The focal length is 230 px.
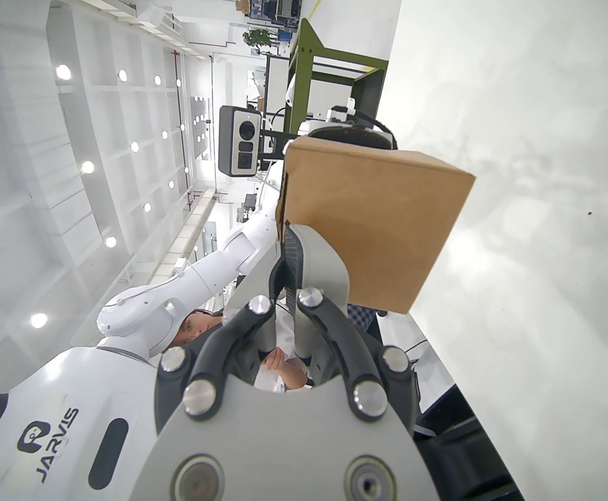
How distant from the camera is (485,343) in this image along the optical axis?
10.57 inches

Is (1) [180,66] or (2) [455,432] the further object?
(1) [180,66]

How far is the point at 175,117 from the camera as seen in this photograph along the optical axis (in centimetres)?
601.8

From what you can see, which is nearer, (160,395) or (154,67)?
(160,395)

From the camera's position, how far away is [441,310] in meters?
0.341

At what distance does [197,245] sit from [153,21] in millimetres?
4828

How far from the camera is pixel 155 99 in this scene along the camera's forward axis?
513.4 centimetres

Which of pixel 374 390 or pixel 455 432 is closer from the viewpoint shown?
pixel 374 390

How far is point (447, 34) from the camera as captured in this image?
1.004 ft

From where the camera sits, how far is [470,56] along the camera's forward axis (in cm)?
27.5

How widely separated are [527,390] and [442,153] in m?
0.318

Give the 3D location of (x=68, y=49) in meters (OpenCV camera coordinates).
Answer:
(-3.538, -2.957, 2.987)

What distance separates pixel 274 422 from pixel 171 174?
7147 millimetres

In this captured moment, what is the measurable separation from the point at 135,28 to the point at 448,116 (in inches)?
259.48

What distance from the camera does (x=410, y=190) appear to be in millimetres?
115

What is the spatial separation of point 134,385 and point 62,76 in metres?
5.159

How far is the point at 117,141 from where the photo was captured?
13.762ft

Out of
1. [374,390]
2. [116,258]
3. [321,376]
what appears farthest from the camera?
[116,258]

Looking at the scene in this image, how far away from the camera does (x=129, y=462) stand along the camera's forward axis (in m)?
0.224

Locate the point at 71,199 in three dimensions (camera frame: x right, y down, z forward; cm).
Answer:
(-368.9, -68.5, 343.3)

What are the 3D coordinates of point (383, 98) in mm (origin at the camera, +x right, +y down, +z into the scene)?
(190, -320, 491)

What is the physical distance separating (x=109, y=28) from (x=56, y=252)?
402.5 centimetres

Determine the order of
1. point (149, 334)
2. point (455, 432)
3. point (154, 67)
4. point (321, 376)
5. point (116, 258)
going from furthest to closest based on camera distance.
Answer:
point (154, 67) > point (116, 258) > point (455, 432) > point (149, 334) > point (321, 376)
